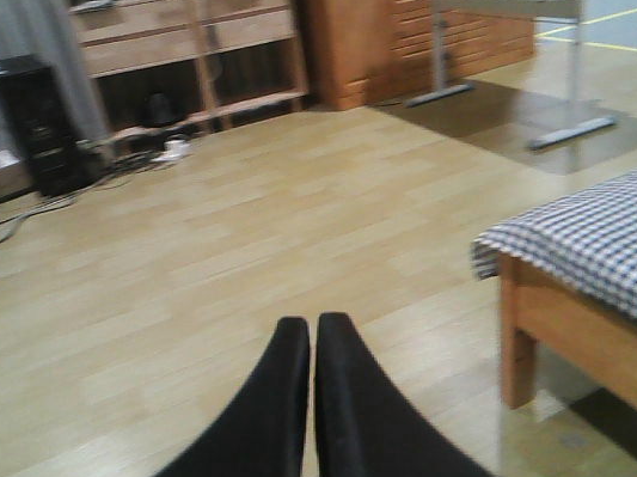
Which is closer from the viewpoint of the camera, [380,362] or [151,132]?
[380,362]

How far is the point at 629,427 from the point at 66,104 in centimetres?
248.5

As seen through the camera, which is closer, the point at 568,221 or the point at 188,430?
the point at 568,221

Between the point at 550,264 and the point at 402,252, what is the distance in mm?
933

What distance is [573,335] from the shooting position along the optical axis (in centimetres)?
108.6

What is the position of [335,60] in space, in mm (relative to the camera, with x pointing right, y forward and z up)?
(95, 3328, 1015)

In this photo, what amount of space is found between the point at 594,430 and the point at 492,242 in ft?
1.579

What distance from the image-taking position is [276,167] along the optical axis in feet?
9.140

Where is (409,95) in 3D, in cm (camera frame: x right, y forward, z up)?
(55.7, 360.4, 88.1)

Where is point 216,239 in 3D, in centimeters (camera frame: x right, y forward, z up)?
(-38.1, 221.6, -0.5)

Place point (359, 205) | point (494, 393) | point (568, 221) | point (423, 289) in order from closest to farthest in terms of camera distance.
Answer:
point (568, 221)
point (494, 393)
point (423, 289)
point (359, 205)

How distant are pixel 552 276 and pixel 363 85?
2.613 meters

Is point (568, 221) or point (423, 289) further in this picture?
point (423, 289)

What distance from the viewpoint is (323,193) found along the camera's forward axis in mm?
2482

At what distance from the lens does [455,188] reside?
2.364m

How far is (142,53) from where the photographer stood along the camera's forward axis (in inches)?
118.71

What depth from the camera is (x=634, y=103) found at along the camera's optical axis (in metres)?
2.992

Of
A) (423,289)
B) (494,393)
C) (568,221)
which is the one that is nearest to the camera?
(568,221)

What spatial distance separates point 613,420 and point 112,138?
2.710 m

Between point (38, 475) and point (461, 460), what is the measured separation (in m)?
1.498

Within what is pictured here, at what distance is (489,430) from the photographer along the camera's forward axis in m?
1.292

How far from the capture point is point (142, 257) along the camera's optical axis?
2.167m

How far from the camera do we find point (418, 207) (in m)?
2.250
